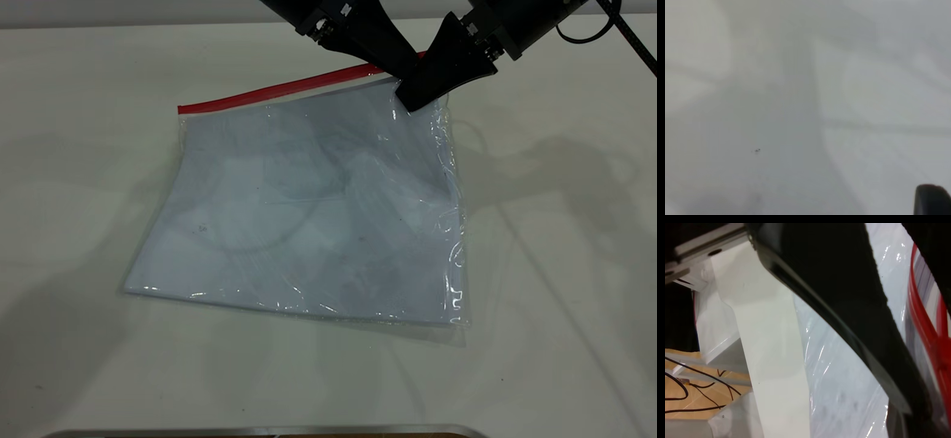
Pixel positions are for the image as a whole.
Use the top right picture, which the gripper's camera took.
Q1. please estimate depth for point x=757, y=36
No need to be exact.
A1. 29 centimetres

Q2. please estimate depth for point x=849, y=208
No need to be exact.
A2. 27 centimetres

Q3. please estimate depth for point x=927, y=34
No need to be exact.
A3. 35 centimetres

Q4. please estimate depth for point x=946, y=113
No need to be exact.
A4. 33 centimetres

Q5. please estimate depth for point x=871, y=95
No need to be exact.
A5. 30 centimetres

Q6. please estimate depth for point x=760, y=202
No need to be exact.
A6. 24 centimetres

